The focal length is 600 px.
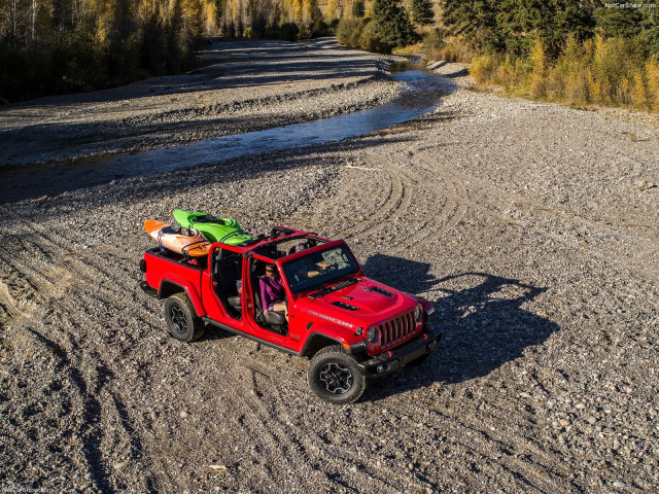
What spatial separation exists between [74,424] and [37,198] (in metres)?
14.6

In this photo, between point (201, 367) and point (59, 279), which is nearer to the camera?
point (201, 367)

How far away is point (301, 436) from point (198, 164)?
1920cm

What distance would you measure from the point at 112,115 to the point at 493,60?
99.1ft

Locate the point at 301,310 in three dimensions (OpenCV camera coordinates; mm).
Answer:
(-396, 885, 8391)

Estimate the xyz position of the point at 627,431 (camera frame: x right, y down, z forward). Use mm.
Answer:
(3749, 2324, 7551)

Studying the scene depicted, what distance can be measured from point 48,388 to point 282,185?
12173mm

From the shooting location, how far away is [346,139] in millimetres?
29141

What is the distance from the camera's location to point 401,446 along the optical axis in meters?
7.41

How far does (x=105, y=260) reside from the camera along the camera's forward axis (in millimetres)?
13945

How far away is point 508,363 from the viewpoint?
9242 millimetres

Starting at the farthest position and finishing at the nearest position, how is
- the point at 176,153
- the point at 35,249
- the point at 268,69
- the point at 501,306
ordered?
the point at 268,69
the point at 176,153
the point at 35,249
the point at 501,306

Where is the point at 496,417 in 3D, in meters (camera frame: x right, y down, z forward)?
(2.21, 2.25, 7.93)

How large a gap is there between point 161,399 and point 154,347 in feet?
5.39

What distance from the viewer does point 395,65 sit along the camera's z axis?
6862 cm

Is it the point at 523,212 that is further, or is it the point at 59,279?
the point at 523,212

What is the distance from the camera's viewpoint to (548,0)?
4288 cm

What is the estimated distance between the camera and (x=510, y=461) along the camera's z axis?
23.2 ft

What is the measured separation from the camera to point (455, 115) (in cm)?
3422

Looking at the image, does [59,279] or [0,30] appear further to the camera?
[0,30]

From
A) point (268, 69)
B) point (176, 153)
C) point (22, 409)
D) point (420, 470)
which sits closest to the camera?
point (420, 470)

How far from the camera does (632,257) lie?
44.4 ft

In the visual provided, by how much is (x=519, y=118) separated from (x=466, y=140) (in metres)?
5.90
